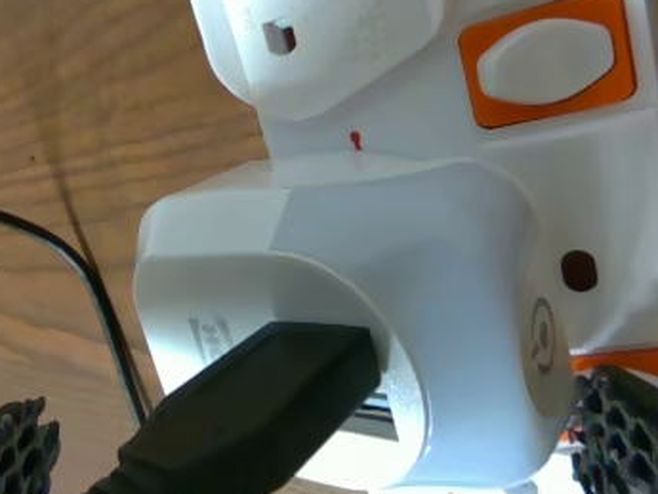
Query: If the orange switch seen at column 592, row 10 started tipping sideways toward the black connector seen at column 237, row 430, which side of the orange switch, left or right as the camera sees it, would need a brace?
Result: left
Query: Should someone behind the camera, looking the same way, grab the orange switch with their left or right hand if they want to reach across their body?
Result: left
